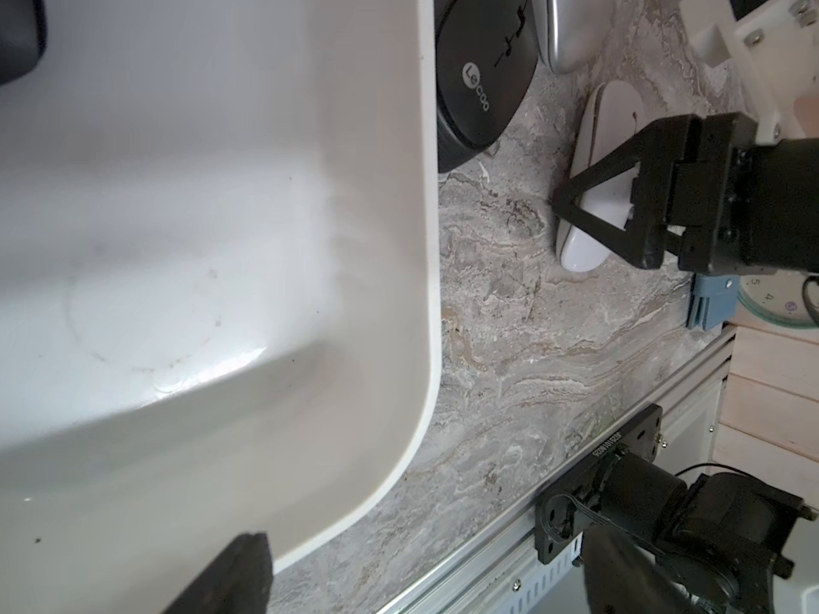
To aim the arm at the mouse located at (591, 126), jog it 0.106m right and 0.056m up.
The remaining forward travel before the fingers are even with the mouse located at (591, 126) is 0.234m.
